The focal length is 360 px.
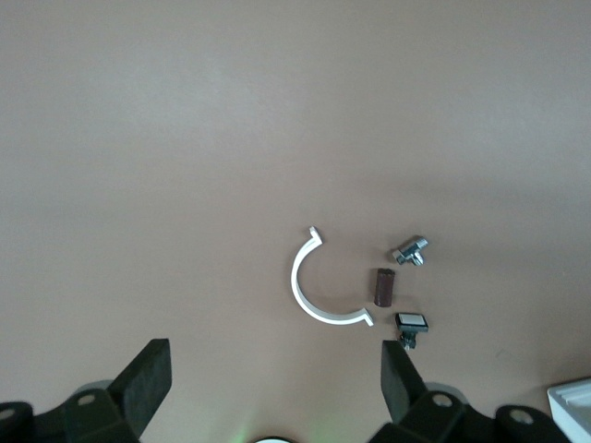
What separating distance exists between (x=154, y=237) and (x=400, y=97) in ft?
1.553

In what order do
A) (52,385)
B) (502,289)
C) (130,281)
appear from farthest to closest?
(52,385)
(130,281)
(502,289)

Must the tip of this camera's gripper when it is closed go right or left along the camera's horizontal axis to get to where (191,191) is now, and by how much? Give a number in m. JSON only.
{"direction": "left", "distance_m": 0.171}

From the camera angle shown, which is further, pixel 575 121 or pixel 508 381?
pixel 508 381

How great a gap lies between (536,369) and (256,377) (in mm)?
519

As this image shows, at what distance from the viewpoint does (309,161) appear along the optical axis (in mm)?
583

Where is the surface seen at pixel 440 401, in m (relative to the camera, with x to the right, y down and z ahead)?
(0.043, 0.053, 0.106)

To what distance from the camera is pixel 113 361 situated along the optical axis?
700 millimetres

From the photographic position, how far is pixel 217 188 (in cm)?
60.3

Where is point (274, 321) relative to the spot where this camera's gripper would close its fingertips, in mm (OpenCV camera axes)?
(-33, 114, 493)

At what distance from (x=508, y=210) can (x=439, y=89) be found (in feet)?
0.751

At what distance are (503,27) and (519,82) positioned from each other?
0.083 metres

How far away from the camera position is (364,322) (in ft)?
2.123

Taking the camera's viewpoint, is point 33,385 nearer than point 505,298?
No

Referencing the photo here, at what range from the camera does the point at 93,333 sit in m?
0.687

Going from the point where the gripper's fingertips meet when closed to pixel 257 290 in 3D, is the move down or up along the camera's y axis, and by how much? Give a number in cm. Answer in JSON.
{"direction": "down", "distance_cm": 5.4}

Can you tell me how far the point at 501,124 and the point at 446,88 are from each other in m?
0.104

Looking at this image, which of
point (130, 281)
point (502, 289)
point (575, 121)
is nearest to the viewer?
point (575, 121)

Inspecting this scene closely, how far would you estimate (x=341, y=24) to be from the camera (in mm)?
530

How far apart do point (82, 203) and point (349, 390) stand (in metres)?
0.598

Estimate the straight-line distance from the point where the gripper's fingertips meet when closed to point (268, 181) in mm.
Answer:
453

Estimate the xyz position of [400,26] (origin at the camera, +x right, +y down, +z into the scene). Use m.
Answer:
(0.151, -0.295, 0.526)

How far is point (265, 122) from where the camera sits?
0.571 meters

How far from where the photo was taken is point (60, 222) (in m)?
0.635

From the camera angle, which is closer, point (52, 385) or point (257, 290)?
point (257, 290)

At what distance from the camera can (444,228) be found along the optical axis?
1.955 feet

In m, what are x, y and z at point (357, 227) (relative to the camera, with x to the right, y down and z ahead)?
(0.100, 0.003, 0.605)
